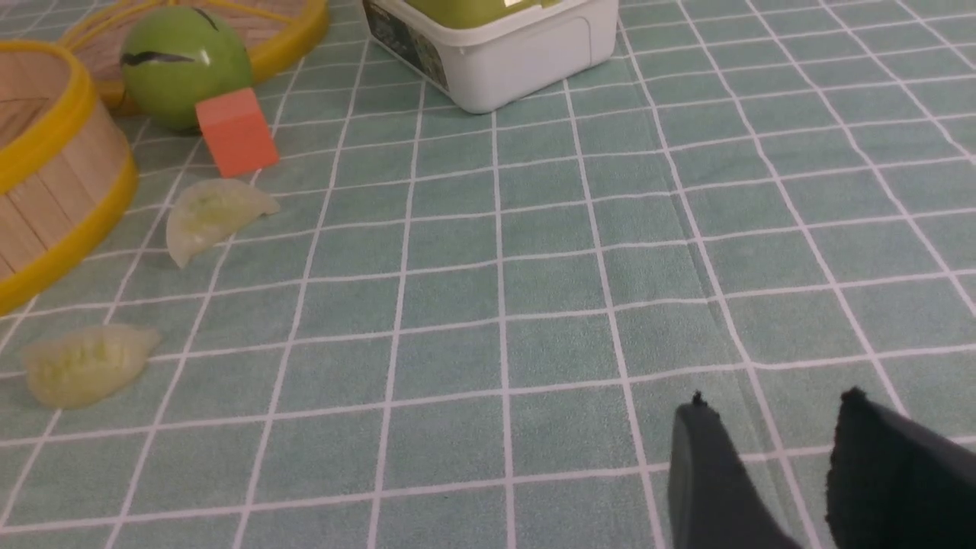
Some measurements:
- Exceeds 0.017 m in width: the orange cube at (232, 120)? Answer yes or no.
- yes
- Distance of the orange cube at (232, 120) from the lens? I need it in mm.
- 403 mm
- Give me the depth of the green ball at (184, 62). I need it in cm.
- 42.5 cm
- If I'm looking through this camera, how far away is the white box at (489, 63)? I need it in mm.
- 417 mm
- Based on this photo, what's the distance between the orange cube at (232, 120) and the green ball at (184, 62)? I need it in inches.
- 2.3 in
